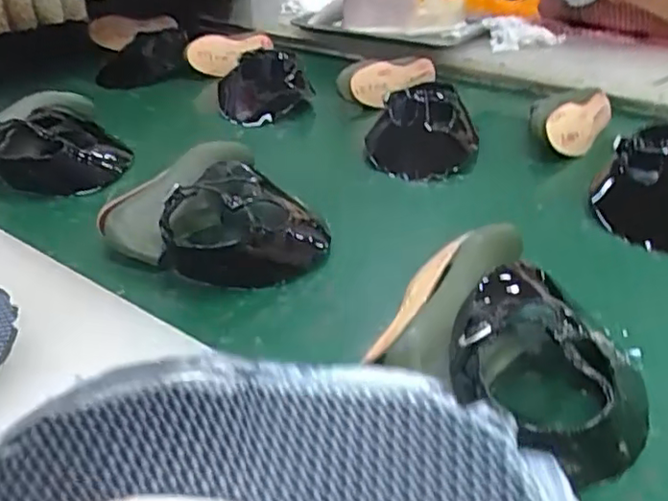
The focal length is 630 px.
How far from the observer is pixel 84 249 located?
2.286ft

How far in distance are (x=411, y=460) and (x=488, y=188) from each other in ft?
2.067

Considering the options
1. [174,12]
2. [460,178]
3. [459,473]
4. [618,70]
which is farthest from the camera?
[174,12]

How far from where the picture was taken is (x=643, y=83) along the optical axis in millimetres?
957

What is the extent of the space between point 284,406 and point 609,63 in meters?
0.987

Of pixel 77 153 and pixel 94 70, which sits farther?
pixel 94 70

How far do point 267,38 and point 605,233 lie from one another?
89.3cm

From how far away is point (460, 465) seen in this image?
21.7 centimetres

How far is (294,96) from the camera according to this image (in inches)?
39.58

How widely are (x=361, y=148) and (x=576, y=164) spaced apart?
0.964 ft

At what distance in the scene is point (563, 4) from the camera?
3.585ft

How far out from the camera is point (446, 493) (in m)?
0.214

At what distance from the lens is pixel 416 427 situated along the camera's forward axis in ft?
0.741

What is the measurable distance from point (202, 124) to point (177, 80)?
0.686 ft

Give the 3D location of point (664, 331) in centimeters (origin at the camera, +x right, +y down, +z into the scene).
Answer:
(29.9, 7.3, 56.3)

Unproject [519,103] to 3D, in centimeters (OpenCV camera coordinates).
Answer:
(31.4, -24.9, 105.9)

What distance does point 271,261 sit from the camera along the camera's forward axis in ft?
2.106

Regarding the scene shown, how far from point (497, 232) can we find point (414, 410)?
356mm

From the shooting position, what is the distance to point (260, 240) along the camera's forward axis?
631mm

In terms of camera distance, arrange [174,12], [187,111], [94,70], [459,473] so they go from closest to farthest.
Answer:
[459,473]
[187,111]
[94,70]
[174,12]

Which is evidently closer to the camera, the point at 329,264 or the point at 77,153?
the point at 329,264

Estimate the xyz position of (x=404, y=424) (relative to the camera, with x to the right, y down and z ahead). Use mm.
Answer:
(26, 63, 227)
